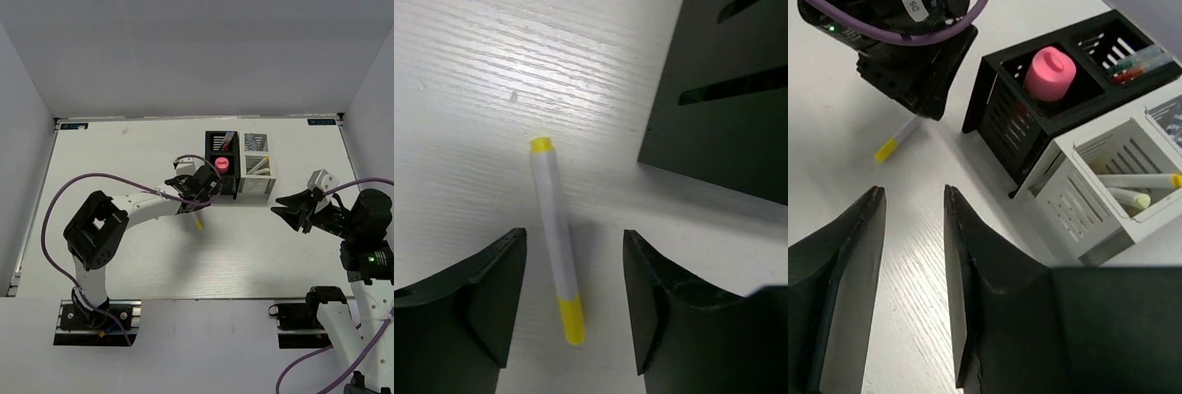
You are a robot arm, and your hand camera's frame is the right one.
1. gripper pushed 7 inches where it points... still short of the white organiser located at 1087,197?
Nope.
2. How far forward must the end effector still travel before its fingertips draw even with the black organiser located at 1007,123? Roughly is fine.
Roughly 8 inches.
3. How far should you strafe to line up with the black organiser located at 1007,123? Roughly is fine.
Right: 3 inches.
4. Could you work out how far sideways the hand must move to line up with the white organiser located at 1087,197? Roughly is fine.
Right: 6 inches.
